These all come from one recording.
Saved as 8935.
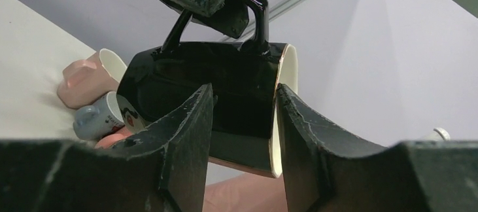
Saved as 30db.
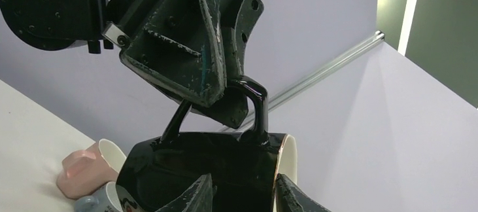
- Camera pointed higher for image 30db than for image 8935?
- yes
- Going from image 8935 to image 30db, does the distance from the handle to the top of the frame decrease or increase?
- increase
